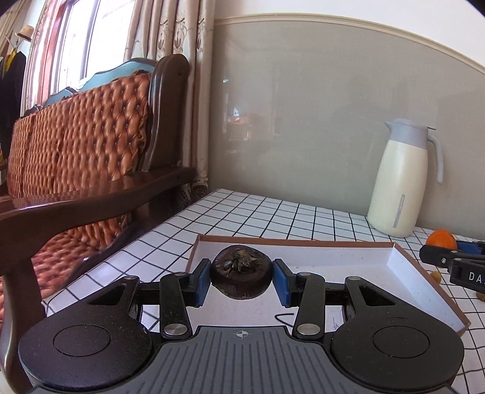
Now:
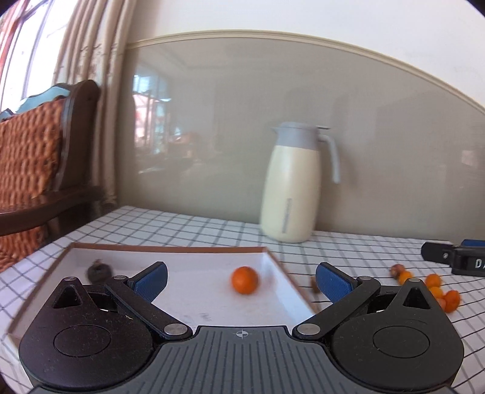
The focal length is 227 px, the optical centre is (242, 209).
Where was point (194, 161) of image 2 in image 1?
[300, 147]
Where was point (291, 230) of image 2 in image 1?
[400, 225]
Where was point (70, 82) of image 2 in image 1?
[150, 57]
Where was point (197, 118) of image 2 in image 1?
[303, 103]
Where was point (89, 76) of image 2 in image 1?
[174, 51]
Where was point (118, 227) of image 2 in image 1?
[226, 213]
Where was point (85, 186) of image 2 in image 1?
[177, 167]
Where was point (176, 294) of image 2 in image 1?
hidden
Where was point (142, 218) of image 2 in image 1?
[246, 203]
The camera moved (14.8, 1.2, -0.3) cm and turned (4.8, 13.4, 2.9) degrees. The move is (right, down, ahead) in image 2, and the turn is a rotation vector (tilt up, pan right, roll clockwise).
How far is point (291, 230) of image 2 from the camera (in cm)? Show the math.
In image 1: (400, 225)
Lens distortion: too large to triangulate
Depth by eye ≈ 50.4 cm
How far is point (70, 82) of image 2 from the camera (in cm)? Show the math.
In image 1: (150, 57)
Lens distortion: too large to triangulate
Depth by eye ≈ 52.5 cm
